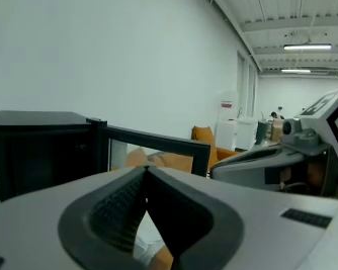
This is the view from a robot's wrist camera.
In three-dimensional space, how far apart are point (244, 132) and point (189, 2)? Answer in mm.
2657 millimetres.
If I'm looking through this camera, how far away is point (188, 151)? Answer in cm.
43.9 centimetres.
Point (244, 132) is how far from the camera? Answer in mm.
3157 millimetres.
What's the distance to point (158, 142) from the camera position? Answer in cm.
46.2 centimetres.
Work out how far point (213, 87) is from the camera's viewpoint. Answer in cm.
222.0 centimetres.
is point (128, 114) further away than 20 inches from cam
Yes.
